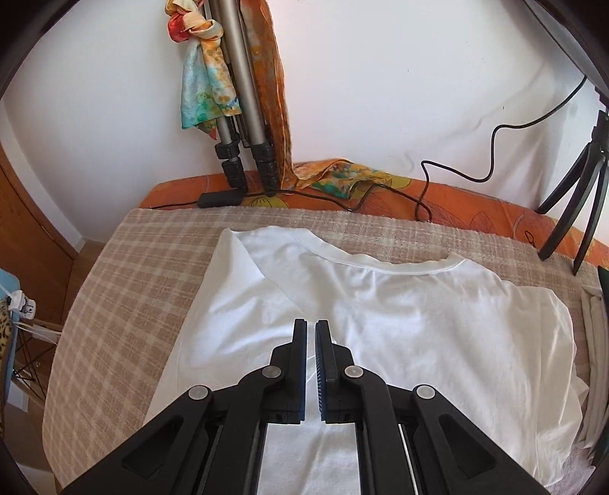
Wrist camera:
- How far do you reckon the coloured scarf at pixel (205,76) is from the point at (359,167)? Use inches.
- Around 8.0 inches.
- What's the distance to the point at (444,272) from the camera position? Use inches.
- Around 6.9 inches.
- Given the point at (359,167) and the coloured scarf at pixel (205,76), return the one closer to the camera.
- The coloured scarf at pixel (205,76).
- what depth is the point at (474,154) at
Use inches.
- Around 7.9 inches.
- Would you say the point at (169,266) sits under 4.9 inches away from the camera? True or false?
- False.
